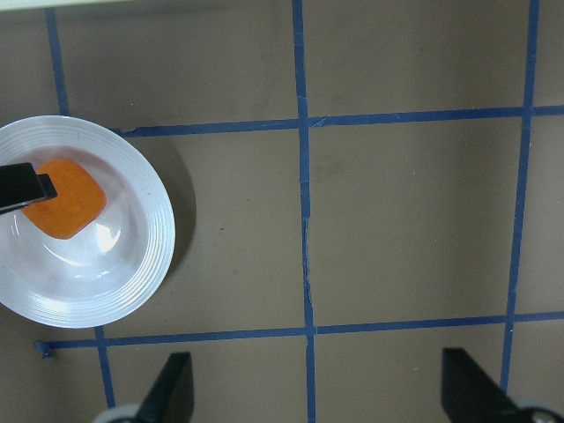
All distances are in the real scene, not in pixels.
Judging from the image, how far is the spot at [176, 53] from the spot at [429, 42]? Reply in plain English.
=> Looks like 25.5 centimeters.
What is the distance between the camera and the spot at [539, 151]? Reply in plain English.
=> Roughly 44.0 centimeters.
How much distance separates the camera from the spot at [287, 95]? Reply in plain English.
=> Its depth is about 42.2 centimeters.
Need depth of the spot at [2, 16] from the camera. Reply in plain English.
=> 39.9 centimeters or so.
Depth of the spot at [153, 221] from the viewer? Reply in plain English.
=> It's 41.8 centimeters away.
